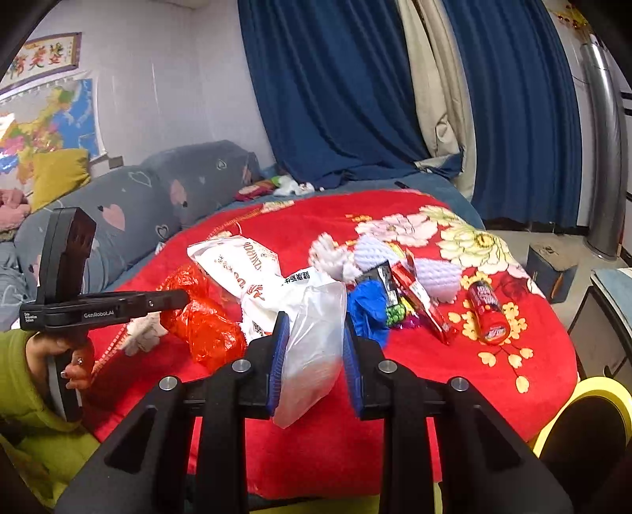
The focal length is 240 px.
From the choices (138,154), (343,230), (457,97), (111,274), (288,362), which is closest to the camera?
(288,362)

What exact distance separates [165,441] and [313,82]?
1.898m

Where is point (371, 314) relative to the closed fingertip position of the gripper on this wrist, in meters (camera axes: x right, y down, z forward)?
(0.050, 0.013, 0.083)

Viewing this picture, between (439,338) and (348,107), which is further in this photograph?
(348,107)

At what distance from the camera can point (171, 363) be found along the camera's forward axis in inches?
9.53

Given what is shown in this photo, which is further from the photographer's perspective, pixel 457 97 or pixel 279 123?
pixel 279 123

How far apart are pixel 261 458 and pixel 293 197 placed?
1.287 m

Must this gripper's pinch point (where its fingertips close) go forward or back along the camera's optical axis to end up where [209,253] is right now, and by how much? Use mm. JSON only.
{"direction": "forward", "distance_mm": 58}

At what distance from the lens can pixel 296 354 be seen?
11.0 centimetres

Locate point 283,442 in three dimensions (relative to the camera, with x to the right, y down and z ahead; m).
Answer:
(-0.025, 0.146, 0.153)

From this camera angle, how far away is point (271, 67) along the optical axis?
1.366 metres

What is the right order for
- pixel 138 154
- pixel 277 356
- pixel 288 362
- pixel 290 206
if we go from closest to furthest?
pixel 277 356 → pixel 288 362 → pixel 290 206 → pixel 138 154

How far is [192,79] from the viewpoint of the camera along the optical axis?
1536 mm

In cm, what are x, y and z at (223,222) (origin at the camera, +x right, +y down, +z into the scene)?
(-28.9, -11.8, 73.0)

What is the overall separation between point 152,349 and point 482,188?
6.575 ft

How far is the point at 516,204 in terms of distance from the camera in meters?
1.365

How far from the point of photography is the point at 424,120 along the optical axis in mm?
1291

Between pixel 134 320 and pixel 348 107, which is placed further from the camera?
pixel 348 107

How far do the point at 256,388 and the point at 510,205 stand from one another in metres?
2.090

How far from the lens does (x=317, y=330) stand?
107 millimetres

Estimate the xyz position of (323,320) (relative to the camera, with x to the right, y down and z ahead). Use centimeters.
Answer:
(0.4, 2.7, 10.7)

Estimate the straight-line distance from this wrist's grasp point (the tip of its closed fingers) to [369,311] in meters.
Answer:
0.098

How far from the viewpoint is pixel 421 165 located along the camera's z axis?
142.5 cm

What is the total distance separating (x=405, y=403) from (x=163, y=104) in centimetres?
217.9

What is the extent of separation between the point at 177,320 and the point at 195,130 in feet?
7.056

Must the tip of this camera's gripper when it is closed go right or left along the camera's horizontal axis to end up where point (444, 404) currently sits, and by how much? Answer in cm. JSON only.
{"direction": "right", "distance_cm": 4.2}

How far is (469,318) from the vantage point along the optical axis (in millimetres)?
236
